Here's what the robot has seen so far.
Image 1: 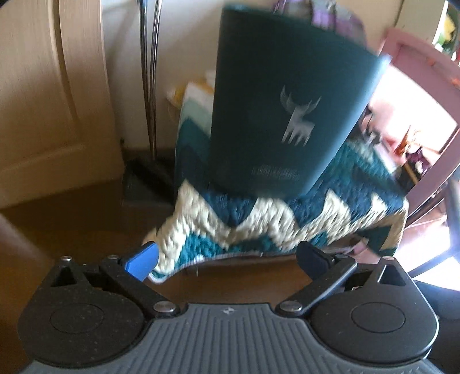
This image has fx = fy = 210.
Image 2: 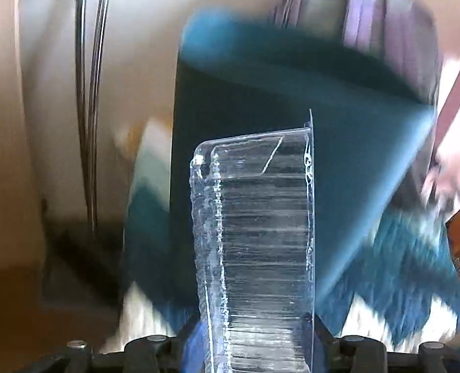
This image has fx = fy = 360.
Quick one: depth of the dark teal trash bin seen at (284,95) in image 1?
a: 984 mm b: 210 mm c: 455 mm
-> b
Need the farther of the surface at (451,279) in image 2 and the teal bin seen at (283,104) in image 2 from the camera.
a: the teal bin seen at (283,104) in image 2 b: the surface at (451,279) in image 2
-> b
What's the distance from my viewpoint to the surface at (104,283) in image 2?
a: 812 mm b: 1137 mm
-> a
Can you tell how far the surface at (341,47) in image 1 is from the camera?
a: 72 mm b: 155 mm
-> b
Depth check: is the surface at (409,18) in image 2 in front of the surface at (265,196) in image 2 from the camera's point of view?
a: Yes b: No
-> b
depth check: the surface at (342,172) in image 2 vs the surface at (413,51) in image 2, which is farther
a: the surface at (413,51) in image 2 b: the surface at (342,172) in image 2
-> a
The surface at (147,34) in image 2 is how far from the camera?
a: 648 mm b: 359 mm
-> a
